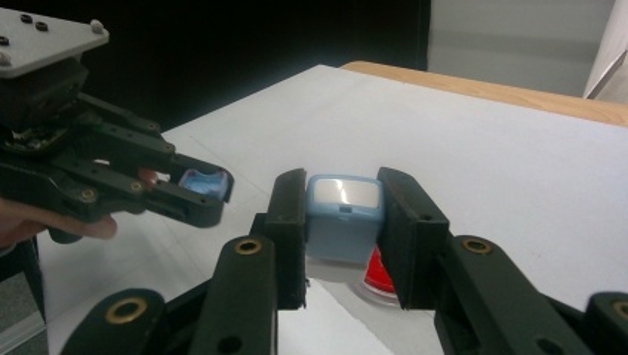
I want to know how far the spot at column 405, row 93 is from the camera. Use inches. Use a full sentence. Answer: The estimated depth of the spot at column 405, row 93 from the camera is 18.1 in.
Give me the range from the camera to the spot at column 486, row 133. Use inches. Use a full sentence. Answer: Measured from the camera, the spot at column 486, row 133 is 13.7 in away.
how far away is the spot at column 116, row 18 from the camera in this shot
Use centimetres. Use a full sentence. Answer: In this image, the depth of the spot at column 116, row 18 is roughly 58.2 cm.
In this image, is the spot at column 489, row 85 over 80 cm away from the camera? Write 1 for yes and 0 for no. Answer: 0
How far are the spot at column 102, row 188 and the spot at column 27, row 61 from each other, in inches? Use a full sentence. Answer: From the spot at column 102, row 188 to the spot at column 27, row 61 it is 2.6 in.
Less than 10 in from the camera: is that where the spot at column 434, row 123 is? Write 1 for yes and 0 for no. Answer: 0
